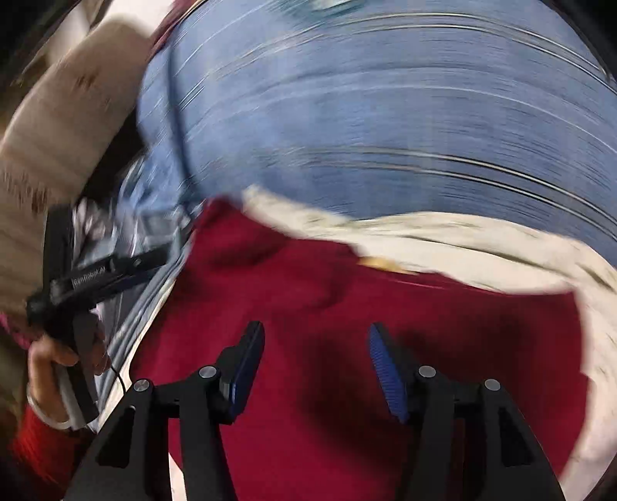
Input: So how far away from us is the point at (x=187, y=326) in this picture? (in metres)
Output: Somewhere near 0.204m.
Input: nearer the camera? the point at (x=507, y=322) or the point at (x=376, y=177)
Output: The point at (x=507, y=322).
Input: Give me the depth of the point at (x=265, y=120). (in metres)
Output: I'd estimate 0.258m.
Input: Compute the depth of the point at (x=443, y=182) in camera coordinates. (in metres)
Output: It's about 0.193m away.
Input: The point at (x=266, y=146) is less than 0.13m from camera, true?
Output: Nope.
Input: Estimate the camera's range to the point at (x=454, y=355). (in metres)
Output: 0.136m or so.
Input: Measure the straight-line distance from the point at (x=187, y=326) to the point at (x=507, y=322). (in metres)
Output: Roughly 0.285m in a straight line.
